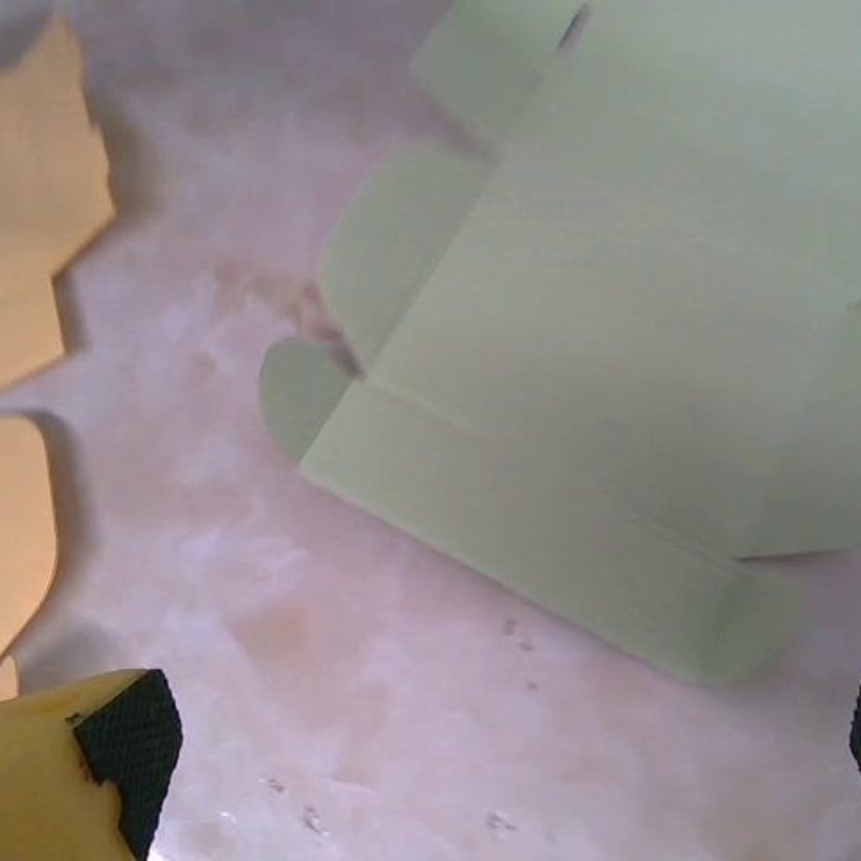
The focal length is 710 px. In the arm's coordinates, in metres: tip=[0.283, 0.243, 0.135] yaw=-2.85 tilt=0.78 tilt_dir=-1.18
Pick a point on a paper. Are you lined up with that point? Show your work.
Paper: at (634, 386)
Spot straight below the gripper: (558, 686)
Offset right in the picture: about 0.029 m
Offset up in the picture: about 0.097 m
Picture right, in the arm's axes = (cos(yaw), sin(yaw)) = (cos(-2.85), sin(-2.85)) = (-0.958, -0.287)
Picture up, in the arm's axes = (-sin(yaw), cos(yaw)) = (0.287, -0.958)
Move = offset right * picture right + offset up * picture up = 0.029 * (-0.958, -0.287) + 0.097 * (0.287, -0.958) = (0.000, -0.101) m
Goal = tip + move = (0.283, 0.243) + (0.000, -0.101) = (0.283, 0.142) m
Distance to move = sqrt(0.000^2 + (-0.101)^2) = 0.101 m
Lined up (within 0.02 m)? 0.101 >= 0.02, so no
